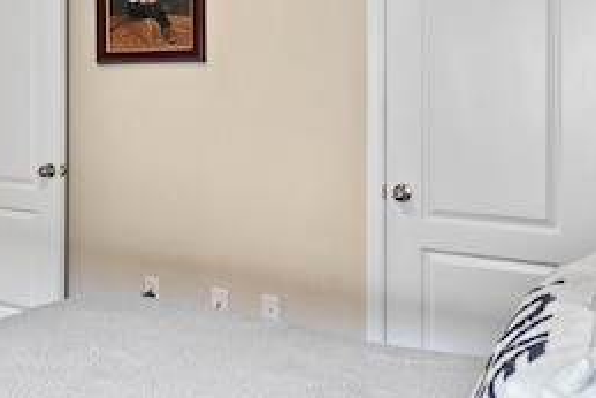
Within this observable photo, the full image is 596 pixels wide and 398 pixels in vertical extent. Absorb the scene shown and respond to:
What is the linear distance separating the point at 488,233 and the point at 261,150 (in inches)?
39.3

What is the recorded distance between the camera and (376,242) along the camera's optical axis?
2.93 meters

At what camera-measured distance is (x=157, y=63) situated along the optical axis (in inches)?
129

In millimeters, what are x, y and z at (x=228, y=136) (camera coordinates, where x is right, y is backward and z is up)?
(-317, -3174, 288)

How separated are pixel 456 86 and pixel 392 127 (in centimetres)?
30

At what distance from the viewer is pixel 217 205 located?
325 cm

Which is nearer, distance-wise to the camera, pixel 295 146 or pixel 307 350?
pixel 307 350

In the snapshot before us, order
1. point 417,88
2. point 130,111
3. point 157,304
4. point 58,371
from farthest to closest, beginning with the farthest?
point 130,111 > point 417,88 > point 157,304 > point 58,371

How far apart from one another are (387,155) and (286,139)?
1.51 ft

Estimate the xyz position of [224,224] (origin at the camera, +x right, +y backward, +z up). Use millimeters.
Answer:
(-342, -3246, -102)

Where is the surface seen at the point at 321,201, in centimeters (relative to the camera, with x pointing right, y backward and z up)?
(9, -304, 0)

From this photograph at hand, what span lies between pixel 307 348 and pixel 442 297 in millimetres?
1086

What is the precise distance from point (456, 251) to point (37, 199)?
6.77 feet

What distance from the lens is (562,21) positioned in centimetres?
252

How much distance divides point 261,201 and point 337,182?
0.37 m

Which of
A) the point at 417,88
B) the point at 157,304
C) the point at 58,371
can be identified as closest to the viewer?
the point at 58,371

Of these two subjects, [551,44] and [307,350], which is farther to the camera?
[551,44]

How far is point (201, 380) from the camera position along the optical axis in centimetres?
167

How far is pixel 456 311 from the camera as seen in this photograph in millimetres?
2843

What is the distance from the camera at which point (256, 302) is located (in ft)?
10.6

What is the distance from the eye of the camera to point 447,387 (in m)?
1.68

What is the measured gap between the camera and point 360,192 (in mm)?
2950

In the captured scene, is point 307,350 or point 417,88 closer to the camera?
point 307,350
